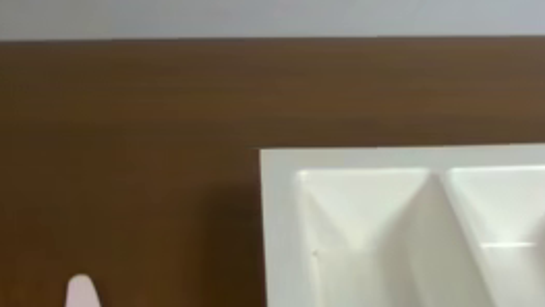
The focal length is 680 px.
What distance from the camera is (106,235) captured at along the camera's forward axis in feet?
1.241

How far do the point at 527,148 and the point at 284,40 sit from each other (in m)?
0.290

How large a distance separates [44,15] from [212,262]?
13.55 inches

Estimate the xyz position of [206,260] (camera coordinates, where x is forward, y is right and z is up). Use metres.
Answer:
(0.362, -0.036, -0.057)

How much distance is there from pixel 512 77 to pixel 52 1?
15.72 inches

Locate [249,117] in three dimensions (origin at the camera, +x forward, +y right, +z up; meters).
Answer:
(0.491, -0.017, 0.027)

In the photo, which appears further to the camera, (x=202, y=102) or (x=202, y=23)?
(x=202, y=23)

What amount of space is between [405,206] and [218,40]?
0.305m

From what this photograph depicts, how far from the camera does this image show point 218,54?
1.912 ft

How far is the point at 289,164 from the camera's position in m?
0.354

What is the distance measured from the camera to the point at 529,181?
0.357 meters

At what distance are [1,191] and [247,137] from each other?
0.165 metres

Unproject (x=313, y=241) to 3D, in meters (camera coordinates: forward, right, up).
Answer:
(0.367, 0.022, -0.047)

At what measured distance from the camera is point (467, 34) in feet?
2.034

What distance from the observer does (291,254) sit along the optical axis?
0.292 metres

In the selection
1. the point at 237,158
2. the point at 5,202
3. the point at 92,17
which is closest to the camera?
the point at 5,202

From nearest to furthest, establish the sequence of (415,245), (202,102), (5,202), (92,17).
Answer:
1. (415,245)
2. (5,202)
3. (202,102)
4. (92,17)

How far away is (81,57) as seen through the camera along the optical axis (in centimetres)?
57.8

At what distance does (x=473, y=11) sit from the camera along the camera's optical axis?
1.999 feet

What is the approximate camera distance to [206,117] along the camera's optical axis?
49.0cm

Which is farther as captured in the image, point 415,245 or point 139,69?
point 139,69

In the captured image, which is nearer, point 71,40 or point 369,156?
point 369,156

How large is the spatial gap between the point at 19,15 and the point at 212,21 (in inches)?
6.86
